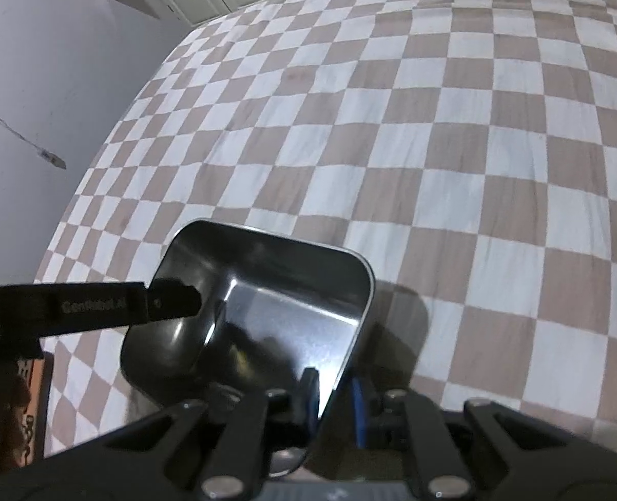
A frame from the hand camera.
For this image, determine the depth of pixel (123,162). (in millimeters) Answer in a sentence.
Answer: It's roughly 360 mm from the lens.
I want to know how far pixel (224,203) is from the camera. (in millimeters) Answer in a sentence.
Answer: It's about 254 mm away.
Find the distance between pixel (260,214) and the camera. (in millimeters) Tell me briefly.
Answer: Roughly 234 mm.
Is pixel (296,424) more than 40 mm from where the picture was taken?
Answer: yes
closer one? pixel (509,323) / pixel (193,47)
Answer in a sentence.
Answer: That would be pixel (509,323).
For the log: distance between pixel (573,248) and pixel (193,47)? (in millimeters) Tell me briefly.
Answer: approx 482 mm
